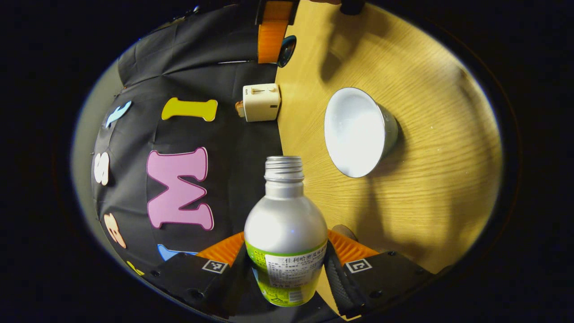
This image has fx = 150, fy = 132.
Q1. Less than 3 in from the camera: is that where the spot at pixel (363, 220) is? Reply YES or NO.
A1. NO

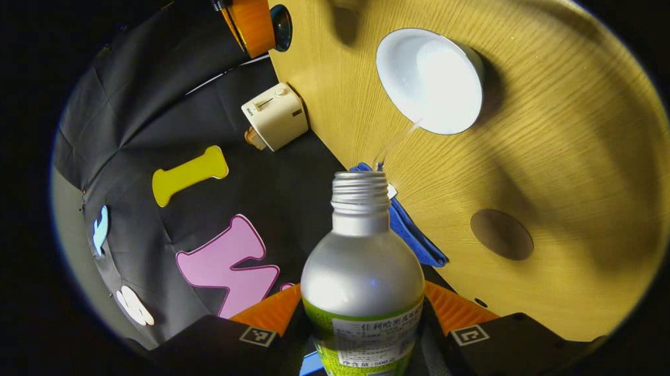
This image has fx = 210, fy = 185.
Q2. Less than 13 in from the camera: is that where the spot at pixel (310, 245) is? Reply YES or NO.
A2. NO

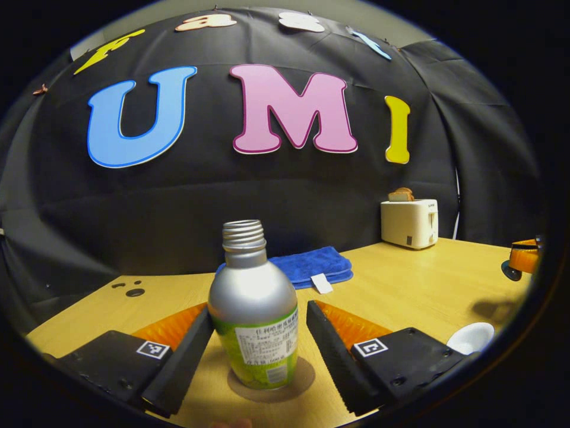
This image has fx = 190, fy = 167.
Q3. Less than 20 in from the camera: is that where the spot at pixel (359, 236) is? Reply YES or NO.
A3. NO

